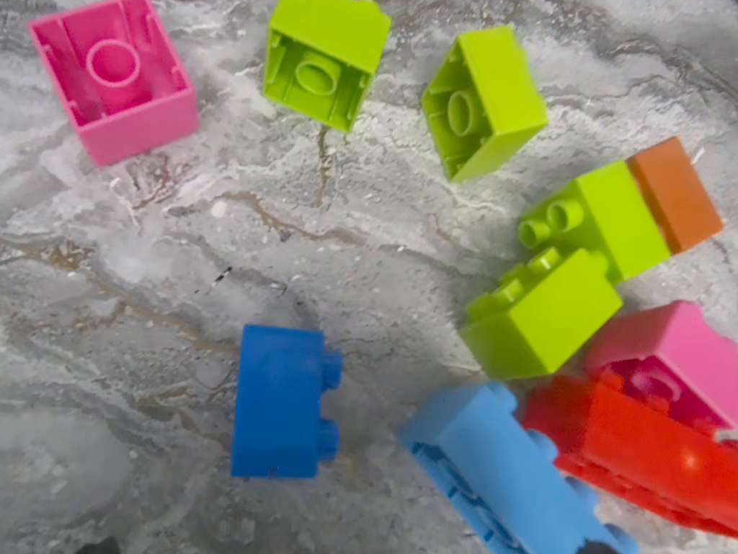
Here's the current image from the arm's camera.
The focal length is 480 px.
**Question:** Sweeping the orange brick seen at x=672, y=188 farther from the pink brick seen at x=105, y=47: fingers go on which side of the orange brick seen at x=672, y=188, left or right, in the camera view? Return JSON.
**Answer:** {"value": "left"}

**Question:** Counting objects from the left edge of the photo, would the pink brick seen at x=105, y=47 be counted before the blue brick seen at x=282, y=438? Return JSON.
**Answer:** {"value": "yes"}

**Question:** With pixel rows counted downward from the top edge, which has the smaller row number, the blue brick seen at x=282, y=438 or the orange brick seen at x=672, y=188? Return JSON.
**Answer:** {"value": "the orange brick"}

**Question:** Consider two statements: the blue brick seen at x=282, y=438 is to the right of the orange brick seen at x=672, y=188, and the blue brick seen at x=282, y=438 is to the left of the orange brick seen at x=672, y=188. Which statement holds, the first claim or the second claim? Return JSON.
**Answer:** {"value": "the second claim"}

